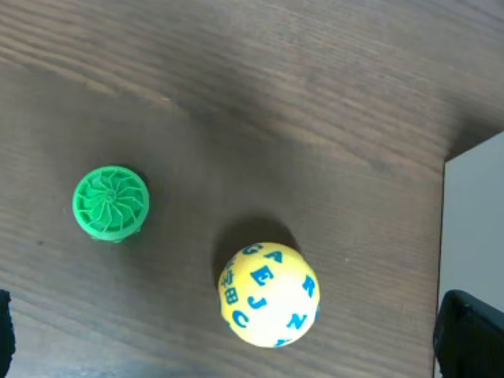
Operator: To drag the yellow letter ball away from the green round toy, should I pull it rightward in the picture?
Robot: yes
Operator: Would the green round toy be in the half of this photo touching the neighbouring image if the neighbour went on the right?
Robot: no
Operator: Taking the top-left corner as the origin, which would have the minimum y pixel coordinate, the green round toy or the yellow letter ball?
Robot: the green round toy
